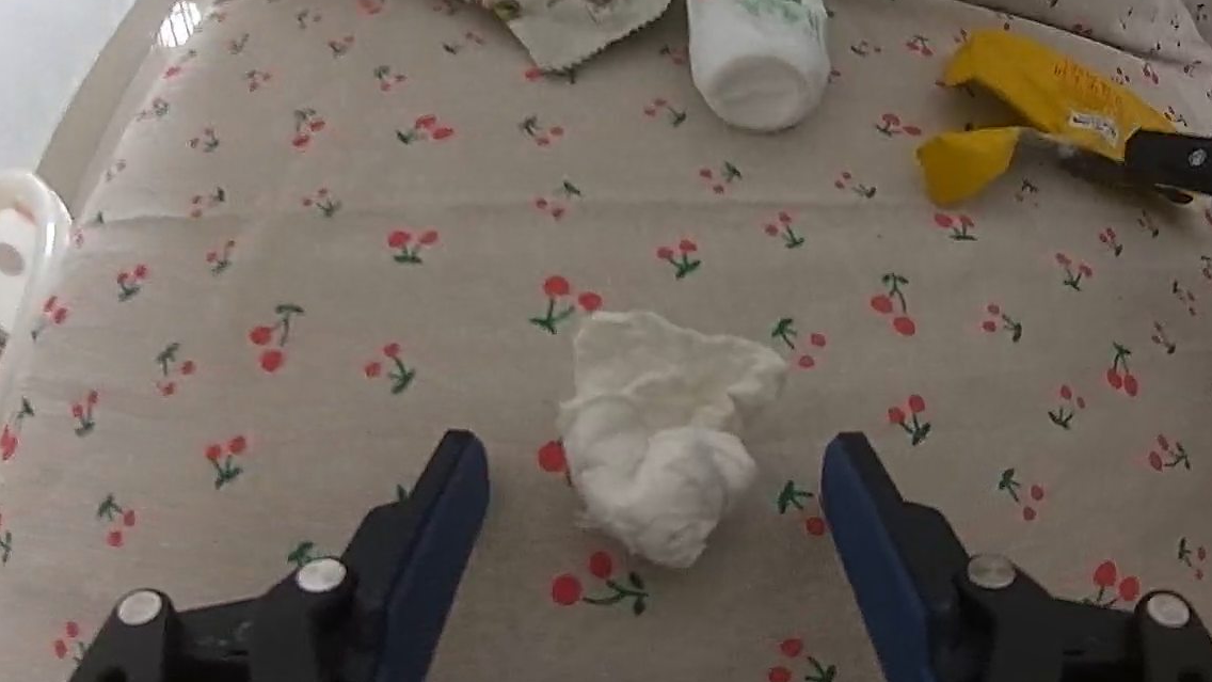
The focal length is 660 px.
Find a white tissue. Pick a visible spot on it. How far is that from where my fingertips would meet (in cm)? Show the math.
Where the fingertips would meet: pixel (651, 453), depth ≈ 13.1 cm
White tissue: pixel (659, 465), depth ≈ 11.0 cm
Ahead = object depth - fingertip depth = 11.0 - 13.1 = -2.1 cm
Right of the fingertips ≈ 0.1 cm
Down from the fingertips ≈ -0.3 cm
Straight-line distance = √(ahead² + right² + down²) = √((-2.1)² + 0.1² + (-0.3)²) = 2.1 cm
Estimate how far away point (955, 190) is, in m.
0.183
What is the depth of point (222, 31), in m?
0.217
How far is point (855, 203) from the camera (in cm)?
18.3
